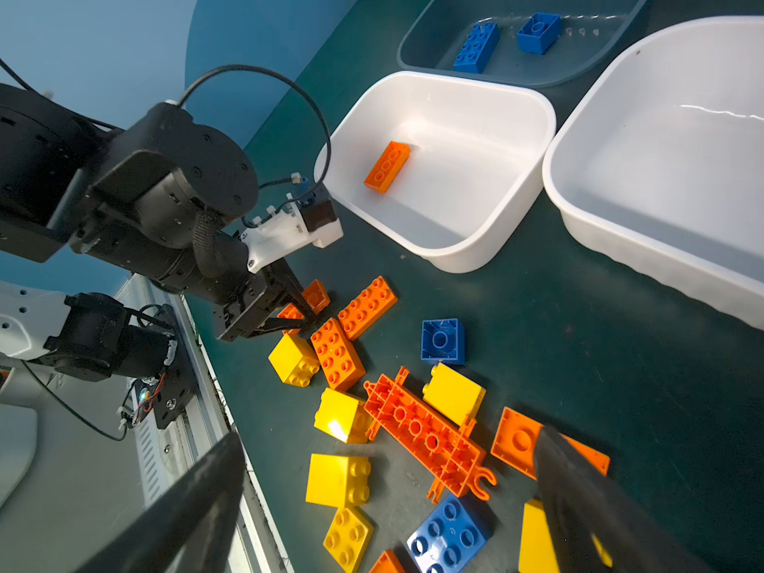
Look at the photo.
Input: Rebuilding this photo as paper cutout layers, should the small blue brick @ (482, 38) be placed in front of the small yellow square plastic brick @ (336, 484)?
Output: no
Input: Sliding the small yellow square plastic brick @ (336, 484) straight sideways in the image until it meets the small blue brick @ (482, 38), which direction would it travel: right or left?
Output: right
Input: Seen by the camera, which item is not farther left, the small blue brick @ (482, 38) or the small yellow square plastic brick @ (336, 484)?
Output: the small blue brick
